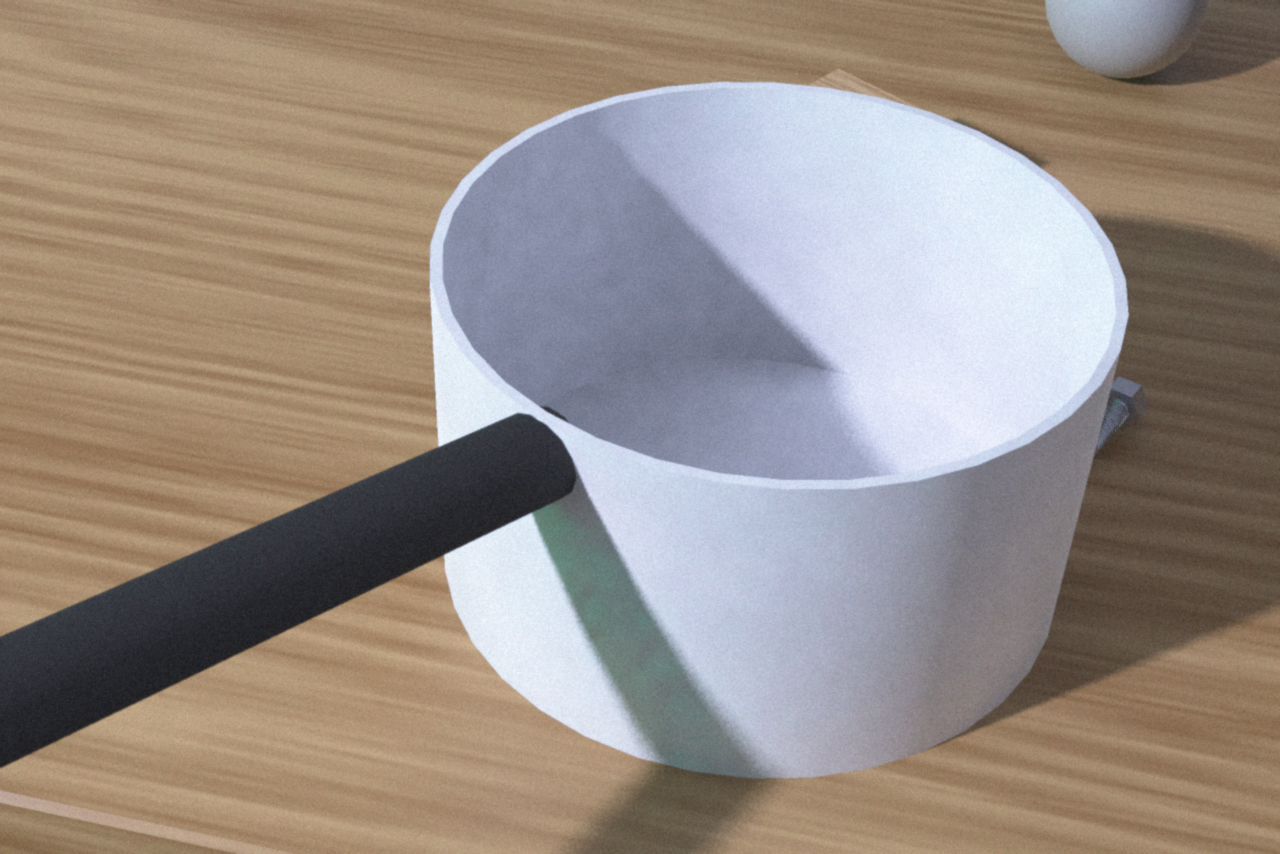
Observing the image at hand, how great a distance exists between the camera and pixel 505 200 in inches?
23.65

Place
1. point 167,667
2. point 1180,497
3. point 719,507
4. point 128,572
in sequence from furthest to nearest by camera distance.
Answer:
point 1180,497, point 128,572, point 719,507, point 167,667

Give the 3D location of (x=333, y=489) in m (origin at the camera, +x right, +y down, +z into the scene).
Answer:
(-0.085, 0.017, 0.631)

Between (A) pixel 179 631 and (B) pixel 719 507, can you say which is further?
(B) pixel 719 507

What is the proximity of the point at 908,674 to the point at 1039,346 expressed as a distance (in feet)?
0.379

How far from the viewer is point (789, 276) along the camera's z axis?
65.9 cm

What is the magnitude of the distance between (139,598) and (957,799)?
8.59 inches

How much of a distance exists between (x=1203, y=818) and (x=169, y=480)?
0.946 ft

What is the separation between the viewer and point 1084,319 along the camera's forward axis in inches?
22.99

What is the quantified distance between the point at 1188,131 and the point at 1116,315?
0.888 ft

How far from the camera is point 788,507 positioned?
0.497 meters

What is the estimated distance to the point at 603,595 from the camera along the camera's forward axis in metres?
0.530

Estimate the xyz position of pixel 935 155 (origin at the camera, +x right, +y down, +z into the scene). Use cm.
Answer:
(8.0, -7.3, 61.9)

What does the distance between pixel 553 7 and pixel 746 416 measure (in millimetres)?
249

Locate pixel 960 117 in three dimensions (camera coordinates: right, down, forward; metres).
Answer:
(0.112, -0.108, 0.797)

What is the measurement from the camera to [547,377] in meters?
0.653

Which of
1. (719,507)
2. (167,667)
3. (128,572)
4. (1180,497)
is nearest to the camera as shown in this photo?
(167,667)

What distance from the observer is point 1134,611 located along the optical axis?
607 millimetres

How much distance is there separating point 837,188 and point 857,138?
0.017m

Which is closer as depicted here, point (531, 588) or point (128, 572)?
point (531, 588)

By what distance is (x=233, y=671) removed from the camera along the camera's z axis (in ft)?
1.890

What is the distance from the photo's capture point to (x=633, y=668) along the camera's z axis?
1.772 ft
